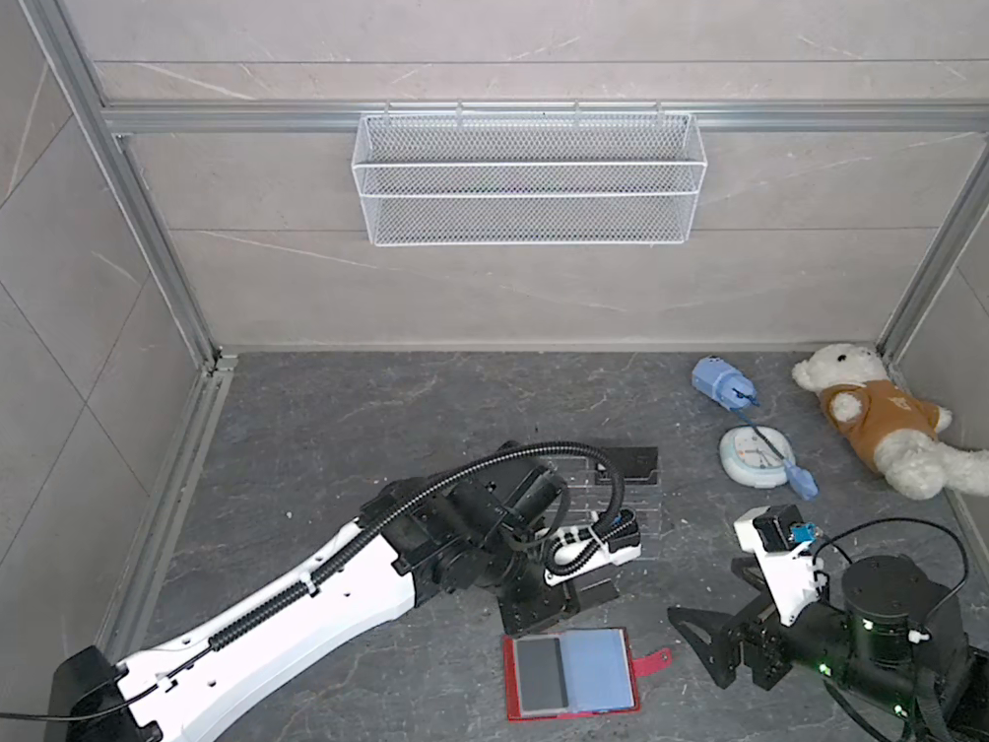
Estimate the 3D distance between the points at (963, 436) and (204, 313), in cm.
124.3
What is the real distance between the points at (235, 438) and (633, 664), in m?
0.682
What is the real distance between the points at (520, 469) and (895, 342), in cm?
96.2
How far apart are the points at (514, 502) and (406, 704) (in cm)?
42.3
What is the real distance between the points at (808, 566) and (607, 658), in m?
0.379
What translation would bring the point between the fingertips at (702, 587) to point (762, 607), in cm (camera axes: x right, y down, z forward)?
2.6, -0.6, -9.1
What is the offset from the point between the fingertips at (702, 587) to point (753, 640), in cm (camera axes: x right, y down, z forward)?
1.5, 1.9, -10.1
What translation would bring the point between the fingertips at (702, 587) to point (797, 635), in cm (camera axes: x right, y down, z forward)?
5.1, 1.4, -10.2
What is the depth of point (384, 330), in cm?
125.8
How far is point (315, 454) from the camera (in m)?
1.095
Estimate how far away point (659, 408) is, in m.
1.155
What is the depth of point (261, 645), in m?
0.446
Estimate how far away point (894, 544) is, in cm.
100.1
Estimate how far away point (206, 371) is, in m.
1.269
